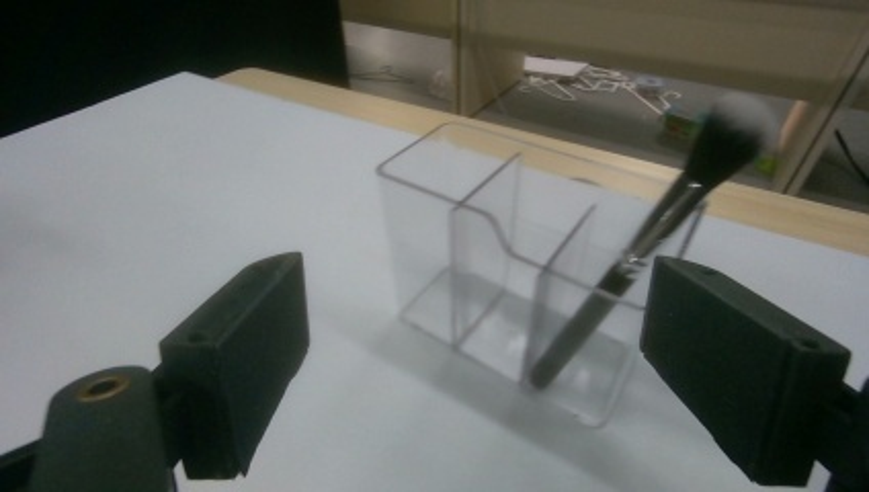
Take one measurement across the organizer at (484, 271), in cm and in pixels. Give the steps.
True span ≈ 11.5 cm
Opposite edges: (478, 361), (539, 148)
Span in pixels = √((539 − 478)² + (361 − 148)²) = 222 px
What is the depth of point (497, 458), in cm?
20.3
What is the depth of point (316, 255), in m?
0.314
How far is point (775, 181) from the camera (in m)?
1.465
